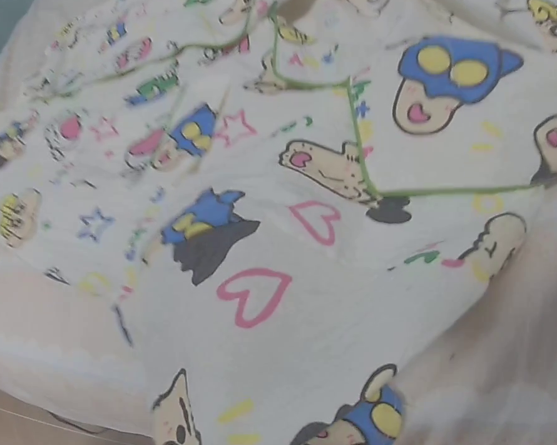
Question: How far is the surface at x=444, y=209 from where the picture was taken? [inches] Just the number.
Answer: 4.5

Question: I want to know how far the surface at x=367, y=185 is from the camera. [inches] Just the number.
Answer: 5.2

Question: How far from the surface at x=330, y=69 is the surface at x=251, y=11? [inches] Just the number.
Answer: 4.3

